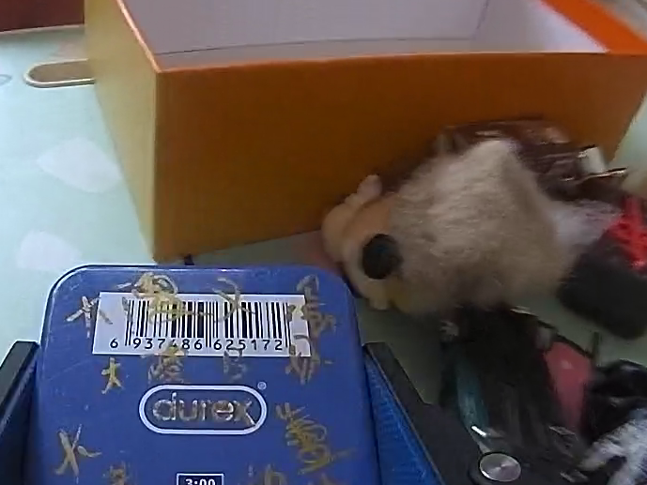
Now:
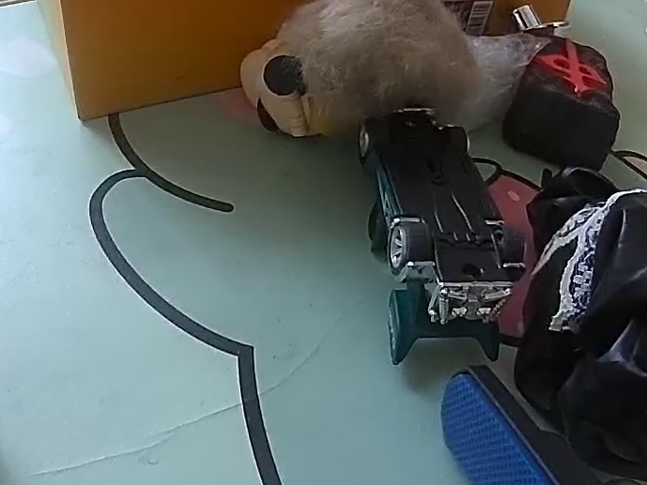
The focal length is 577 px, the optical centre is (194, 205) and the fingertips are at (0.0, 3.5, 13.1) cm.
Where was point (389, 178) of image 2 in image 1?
[472, 376]
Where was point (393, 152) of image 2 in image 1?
[476, 349]
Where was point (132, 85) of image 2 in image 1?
[211, 229]
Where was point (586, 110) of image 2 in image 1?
[643, 284]
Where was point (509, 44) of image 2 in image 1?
[584, 217]
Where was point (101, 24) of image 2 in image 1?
[192, 173]
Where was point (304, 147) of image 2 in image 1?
[383, 317]
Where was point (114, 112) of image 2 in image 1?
[188, 254]
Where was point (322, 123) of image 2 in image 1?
[410, 307]
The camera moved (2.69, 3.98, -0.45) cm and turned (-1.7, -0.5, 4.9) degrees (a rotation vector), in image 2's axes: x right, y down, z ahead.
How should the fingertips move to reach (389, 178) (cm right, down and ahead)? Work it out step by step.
Same point in image 1: (472, 376)
Lens distortion: too large to triangulate
Depth: about 12.9 cm
Right of the camera = (x - centre x) * depth / focal length = (389 - 194) * 12.9 / 577 = 4.4 cm
Down from the camera = (y - centre y) * depth / focal length = (178 - 205) * 12.9 / 577 = -0.6 cm
From the fingertips = (right, down, depth) - fingertips = (4.4, -0.6, 12.9) - (0.0, 3.5, 13.1) = (4.4, -4.1, -0.2) cm
Is that point where the fingertips would close? no
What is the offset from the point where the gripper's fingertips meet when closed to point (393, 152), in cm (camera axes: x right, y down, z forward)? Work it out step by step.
Same point in image 1: (476, 349)
Lens distortion: too large to triangulate
Depth: about 13.6 cm
Right of the camera: about 4.9 cm
Down from the camera: about -1.3 cm
From the fingertips = (right, down, depth) - fingertips = (4.9, -1.3, 13.6) - (0.0, 3.5, 13.1) = (4.9, -4.8, 0.5) cm
Is that point where the fingertips would close? no
